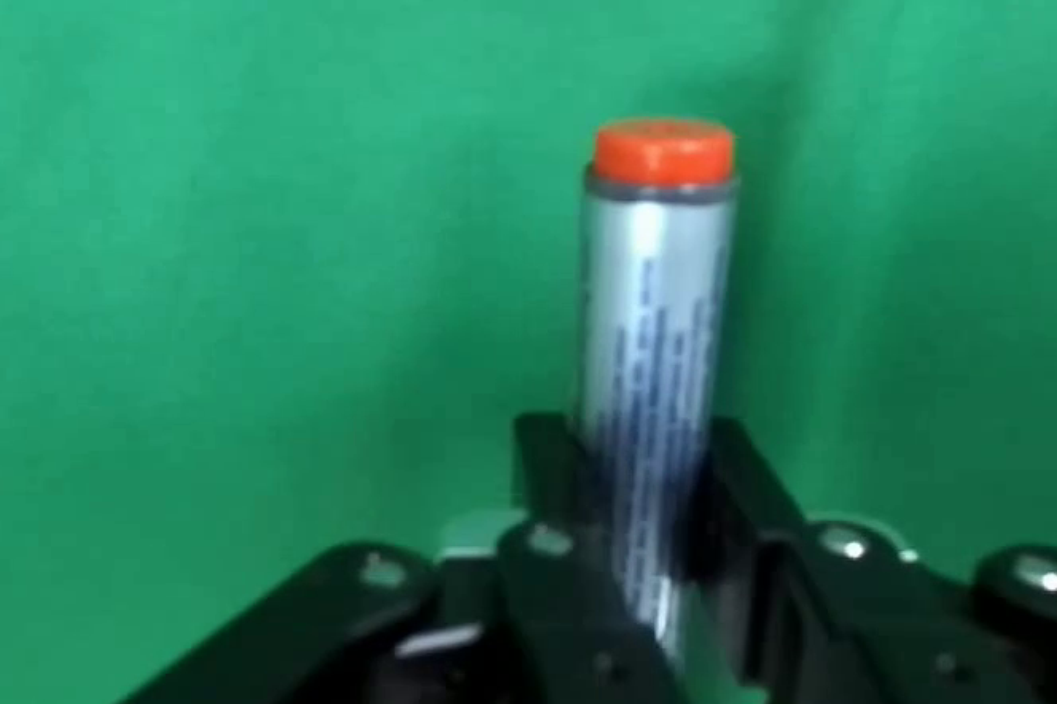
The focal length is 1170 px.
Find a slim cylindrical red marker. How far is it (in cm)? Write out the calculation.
Pixel: (655, 322)
Endpoints: (579, 383), (711, 389)
Size in pixels = √((711 − 579)² + (389 − 383)²) = 132 px
True size ≈ 1.7 cm
Distance = focal length × true size ÷ size in pixels = 1170 × 1.7 ÷ 132 = 15.1 cm
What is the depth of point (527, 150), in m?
0.19
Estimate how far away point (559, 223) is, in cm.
19.0
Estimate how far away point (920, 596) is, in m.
0.12
